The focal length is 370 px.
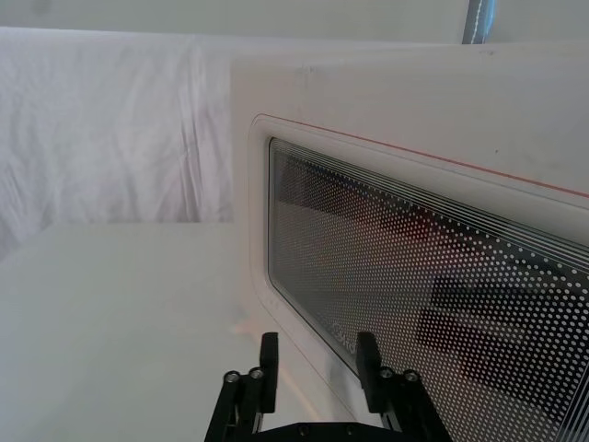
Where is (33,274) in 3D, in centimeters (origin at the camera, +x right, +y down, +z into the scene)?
(-33.6, 6.8, 46.0)

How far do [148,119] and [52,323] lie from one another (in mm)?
378

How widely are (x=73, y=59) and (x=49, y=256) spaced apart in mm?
322

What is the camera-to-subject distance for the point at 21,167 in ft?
2.08

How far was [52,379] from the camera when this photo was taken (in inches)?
12.30

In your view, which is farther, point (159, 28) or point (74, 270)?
point (159, 28)

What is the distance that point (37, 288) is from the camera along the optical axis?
434 mm

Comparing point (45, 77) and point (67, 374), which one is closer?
point (67, 374)

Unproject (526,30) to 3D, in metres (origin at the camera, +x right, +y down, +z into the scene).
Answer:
(0.549, -0.456, 0.863)

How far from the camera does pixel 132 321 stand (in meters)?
0.39

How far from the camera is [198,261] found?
507 millimetres

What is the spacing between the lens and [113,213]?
0.68m

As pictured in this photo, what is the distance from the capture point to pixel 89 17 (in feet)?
2.57

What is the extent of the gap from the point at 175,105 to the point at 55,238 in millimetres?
286

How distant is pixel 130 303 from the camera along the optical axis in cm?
41.6

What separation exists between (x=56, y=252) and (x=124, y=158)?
0.21 m

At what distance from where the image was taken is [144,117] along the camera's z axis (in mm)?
626

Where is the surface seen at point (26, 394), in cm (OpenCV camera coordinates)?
(-22.3, 14.2, 29.8)

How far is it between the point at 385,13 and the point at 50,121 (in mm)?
730

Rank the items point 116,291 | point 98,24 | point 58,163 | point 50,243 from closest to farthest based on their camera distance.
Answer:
point 116,291, point 50,243, point 58,163, point 98,24

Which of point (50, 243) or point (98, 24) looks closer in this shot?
point (50, 243)

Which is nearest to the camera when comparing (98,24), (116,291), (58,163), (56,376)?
(56,376)

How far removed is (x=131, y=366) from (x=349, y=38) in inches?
32.06
